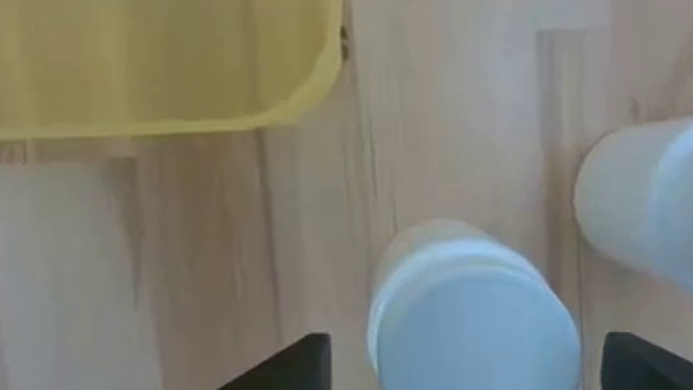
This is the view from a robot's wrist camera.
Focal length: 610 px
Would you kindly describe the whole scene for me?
The photo looks down on a light wood-grain surface with a translucent yellow container in the upper left. Two whitish cylindrical objects are towards the right, one near the bottom and one cut off by the right edge. The dark tips of a gripper show along the bottom edge.
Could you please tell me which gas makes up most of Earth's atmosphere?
Nitrogen makes up most of Earth's atmosphere.
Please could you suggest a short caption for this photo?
A gripper's view of pale cylinders and a yellow container on a wood-grain surface.
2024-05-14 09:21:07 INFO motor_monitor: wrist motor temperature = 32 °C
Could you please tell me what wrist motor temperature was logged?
The logged wrist motor temperature was 32 °C.
Could you estimate how far the yellow basket at pixel [55, 25] is from the camera (inches)?
6.8 inches
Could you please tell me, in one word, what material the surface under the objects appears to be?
Wood
Along the viewing direction, how far away is the table at pixel [447, 81] (inches)?
6.6 inches
Please compute the straight-line distance between the spot at pixel [43, 38] and the table at pixel [447, 81]. (Unit: inches)
4.2 inches
From the camera, how far is the spot at pixel [215, 366] (inches)?
6.9 inches
